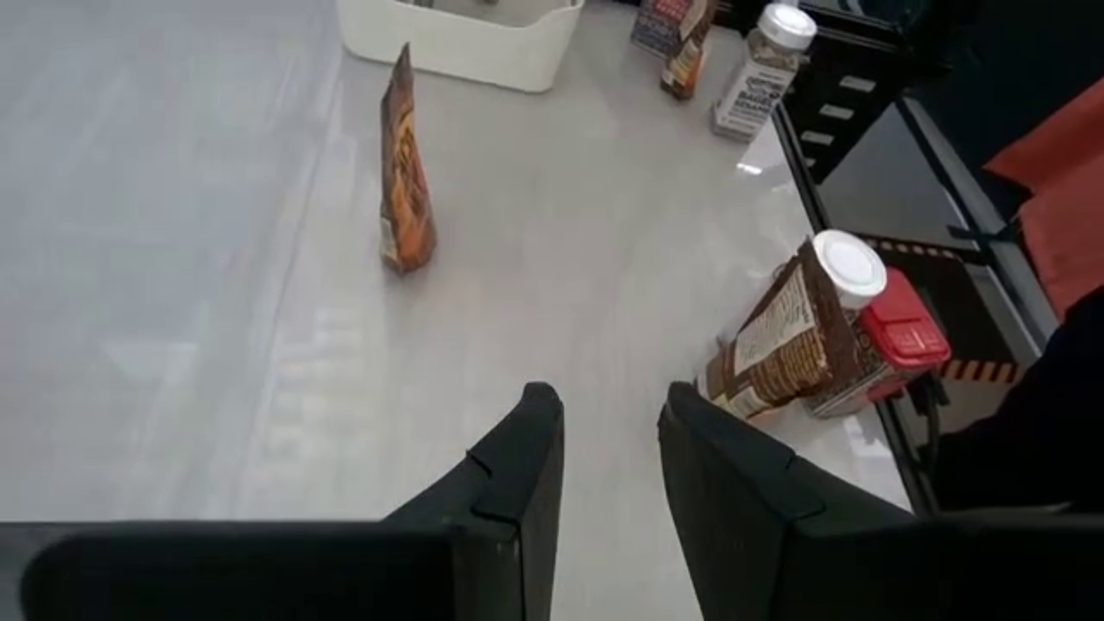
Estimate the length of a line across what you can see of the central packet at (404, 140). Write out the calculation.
Real span: about 12.5 cm
Endpoints: (401, 51), (409, 271)
Span in the image = sqrt((409 - 401)^2 + (271 - 51)^2) = 220 px
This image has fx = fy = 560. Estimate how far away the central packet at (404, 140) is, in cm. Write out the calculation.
Distance from the camera = focal length * real span / span in the image = 560 * 12.5 / 220 = 31.8 cm
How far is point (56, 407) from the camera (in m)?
0.269
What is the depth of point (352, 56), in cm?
46.1
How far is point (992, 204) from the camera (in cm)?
194.5
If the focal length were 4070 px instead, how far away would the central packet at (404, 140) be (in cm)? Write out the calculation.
Distance from the camera = focal length * real span / span in the image = 4070 * 12.5 / 220 = 231.2 cm
